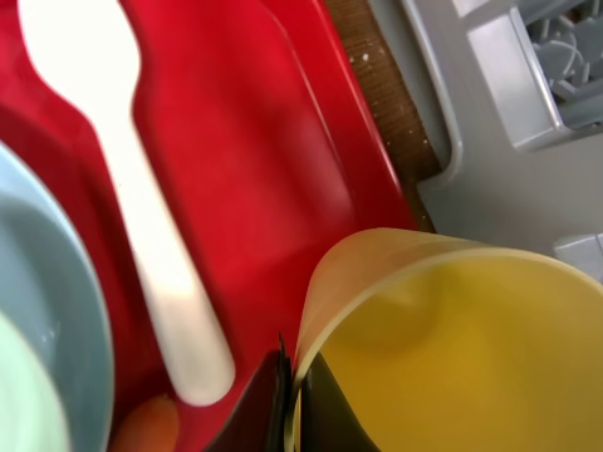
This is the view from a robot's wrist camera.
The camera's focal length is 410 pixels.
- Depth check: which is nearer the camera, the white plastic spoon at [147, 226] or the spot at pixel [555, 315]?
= spot at pixel [555, 315]
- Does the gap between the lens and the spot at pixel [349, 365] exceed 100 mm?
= Yes
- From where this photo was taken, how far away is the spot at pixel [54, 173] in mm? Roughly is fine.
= 132
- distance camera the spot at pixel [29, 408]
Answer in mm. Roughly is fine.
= 123
